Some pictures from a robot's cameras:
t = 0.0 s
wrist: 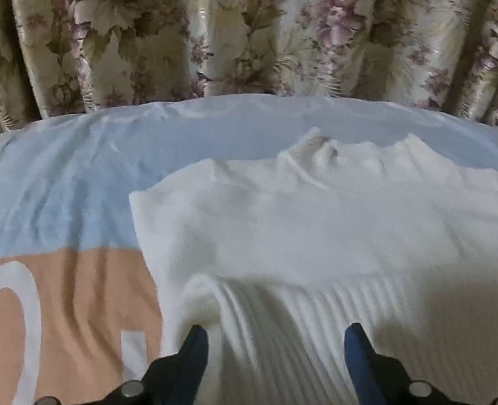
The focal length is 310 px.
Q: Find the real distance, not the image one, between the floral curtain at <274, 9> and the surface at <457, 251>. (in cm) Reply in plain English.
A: The floral curtain at <274, 9> and the surface at <457, 251> are 53.8 cm apart.
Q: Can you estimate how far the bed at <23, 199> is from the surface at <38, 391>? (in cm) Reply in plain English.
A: The bed at <23, 199> lies at a distance from the surface at <38, 391> of about 19.3 cm.
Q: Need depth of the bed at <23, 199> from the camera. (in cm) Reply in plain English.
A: The distance from the camera to the bed at <23, 199> comes out to 24.9 cm.
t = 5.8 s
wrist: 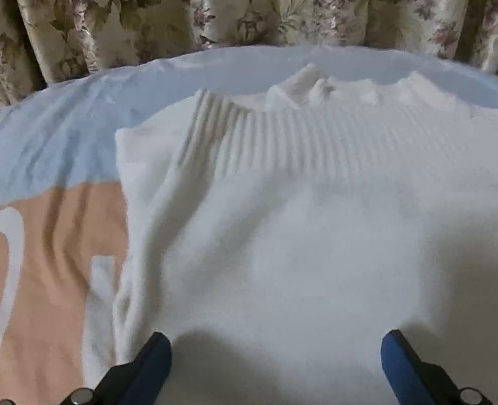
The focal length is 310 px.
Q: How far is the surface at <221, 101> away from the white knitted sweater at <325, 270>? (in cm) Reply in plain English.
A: The segment joining the surface at <221, 101> and the white knitted sweater at <325, 270> has a length of 15.3 cm.
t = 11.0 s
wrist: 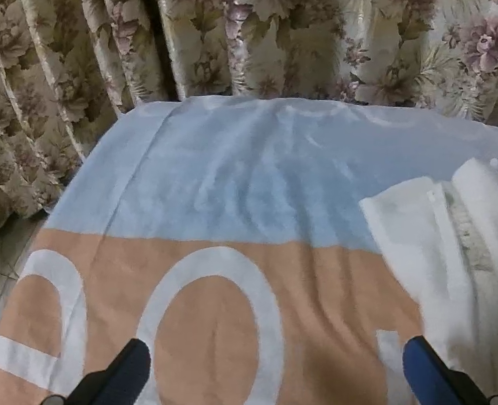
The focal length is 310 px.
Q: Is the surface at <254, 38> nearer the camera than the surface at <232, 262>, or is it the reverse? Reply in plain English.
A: Of the surface at <254, 38> and the surface at <232, 262>, the one in front from the camera's view is the surface at <232, 262>.
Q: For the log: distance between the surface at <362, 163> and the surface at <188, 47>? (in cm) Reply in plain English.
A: The surface at <362, 163> and the surface at <188, 47> sit about 42.5 cm from each other.
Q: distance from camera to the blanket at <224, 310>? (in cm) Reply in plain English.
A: The blanket at <224, 310> is at a depth of 19.8 cm.
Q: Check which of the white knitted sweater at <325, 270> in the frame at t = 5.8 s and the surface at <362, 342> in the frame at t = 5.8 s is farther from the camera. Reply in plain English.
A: Measured from the camera, the farther of the white knitted sweater at <325, 270> in the frame at t = 5.8 s and the surface at <362, 342> in the frame at t = 5.8 s is the white knitted sweater at <325, 270> in the frame at t = 5.8 s.
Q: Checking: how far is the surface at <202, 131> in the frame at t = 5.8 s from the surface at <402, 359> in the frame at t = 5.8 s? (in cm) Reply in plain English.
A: A straight line from the surface at <202, 131> in the frame at t = 5.8 s to the surface at <402, 359> in the frame at t = 5.8 s would be 16.9 cm long.
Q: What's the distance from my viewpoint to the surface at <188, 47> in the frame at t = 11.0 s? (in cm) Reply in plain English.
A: The z-distance from the camera to the surface at <188, 47> in the frame at t = 11.0 s is 53.7 cm.
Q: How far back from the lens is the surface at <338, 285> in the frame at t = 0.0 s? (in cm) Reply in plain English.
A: The distance from the camera to the surface at <338, 285> in the frame at t = 0.0 s comes out to 16.3 cm.
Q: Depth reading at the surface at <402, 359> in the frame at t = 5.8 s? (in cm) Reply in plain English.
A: From the lens, the surface at <402, 359> in the frame at t = 5.8 s is about 8.3 cm away.
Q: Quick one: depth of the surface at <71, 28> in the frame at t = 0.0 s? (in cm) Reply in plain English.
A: The estimated depth of the surface at <71, 28> in the frame at t = 0.0 s from the camera is 39.7 cm.
